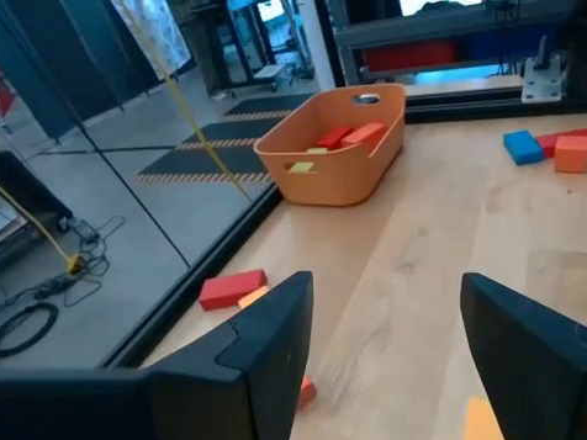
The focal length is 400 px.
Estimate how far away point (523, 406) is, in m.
0.077
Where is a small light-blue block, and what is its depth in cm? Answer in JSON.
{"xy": [524, 148], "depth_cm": 45.9}
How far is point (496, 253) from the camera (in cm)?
35.4
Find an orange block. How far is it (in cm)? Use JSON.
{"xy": [574, 146], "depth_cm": 41.3}
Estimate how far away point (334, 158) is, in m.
0.424
